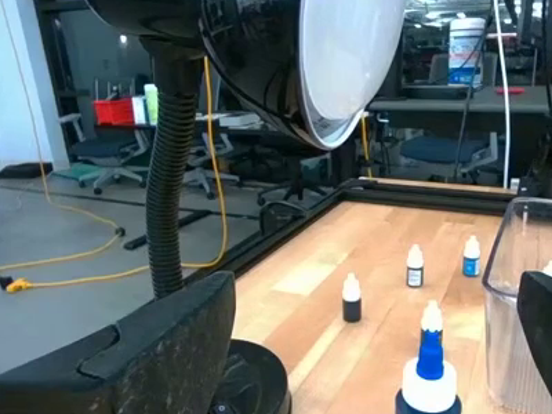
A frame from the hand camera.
**What's the distance from my viewpoint to pixel (x=378, y=43) (cm)?**
About 21 centimetres

**Quick sanity check: pixel (x=319, y=334) more than 70 centimetres out from the camera? (Y/N)**
N

**Which is further into the scene, pixel (x=117, y=115) or pixel (x=152, y=0)?**
Pixel (x=117, y=115)

**How far is pixel (x=235, y=10) from me, looking through this camera (cm)?**
About 20 centimetres

**Ranking pixel (x=380, y=396) and pixel (x=31, y=180) by distance from the camera, which comes out farther?**
Pixel (x=31, y=180)

**Pixel (x=380, y=396) from pixel (x=31, y=180), distance (cm)?**
About 373 centimetres

**Q: distance between pixel (x=378, y=43) and pixel (x=152, y=0) (cm)?**
About 11 centimetres

**Not the pixel distance, the real one: how far is pixel (x=319, y=334) from pixel (x=117, y=115) (cm)?**
About 266 centimetres

